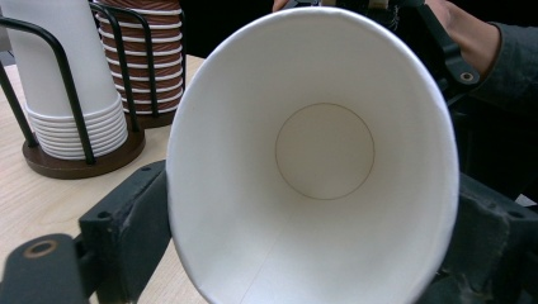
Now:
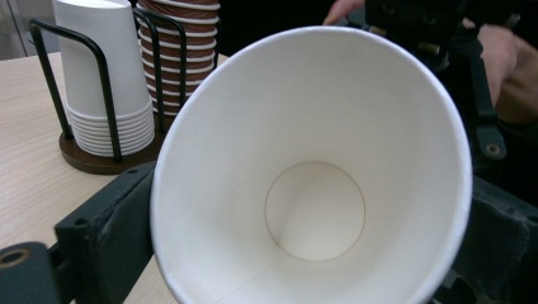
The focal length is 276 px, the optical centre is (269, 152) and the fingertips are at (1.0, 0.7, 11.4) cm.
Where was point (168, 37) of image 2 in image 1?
[131, 31]
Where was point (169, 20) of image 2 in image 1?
[130, 13]
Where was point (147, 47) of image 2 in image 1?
[110, 44]
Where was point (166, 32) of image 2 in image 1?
[129, 26]
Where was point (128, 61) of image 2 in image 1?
[90, 54]
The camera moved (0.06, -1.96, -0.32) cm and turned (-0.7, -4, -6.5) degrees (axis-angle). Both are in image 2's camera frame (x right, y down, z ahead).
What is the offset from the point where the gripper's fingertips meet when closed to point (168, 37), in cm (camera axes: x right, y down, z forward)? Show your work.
Match in image 1: (131, 31)
Lens distortion: small
With the camera's turn undone = (131, 31) rotated by (0.7, 4, 6.5) degrees = (168, 17)
Shift in y = 17 - 37 = -20 px
Pixels from centre = 17 - 152 = -135 px
Depth = (focal length * move down - pixels from centre * move ahead) / shift = (276 * (-1.96) - (-135) * (-0.32)) / (-20) = (-540.96 - 43.2) / (-20) = -584.16 / (-20) = 29.2 cm
Right of the camera: about -10.8 cm
Down from the camera: about -12.3 cm
Offset = (right, down, depth) - fingertips = (-10.8, -12.3, 29.2) - (1.0, 0.7, 11.4) = (-11.8, -13.0, 17.8) cm
Between the fingers? no
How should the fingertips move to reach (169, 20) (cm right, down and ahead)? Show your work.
Match in image 1: (130, 13)
Lens distortion: small, but the shift is too small to rely on once the turn is undone
Depth by eye: about 27.2 cm
Right of the camera = (x - centre x) * depth / focal length = (169 - 269) * 27.2 / 276 = -9.9 cm
Down from the camera = (y - centre y) * depth / focal length = (20 - 152) * 27.2 / 276 = -13.0 cm
Offset = (right, down, depth) - fingertips = (-9.9, -13.0, 27.2) - (1.0, 0.7, 11.4) = (-10.9, -13.7, 15.8) cm
Between the fingers? no
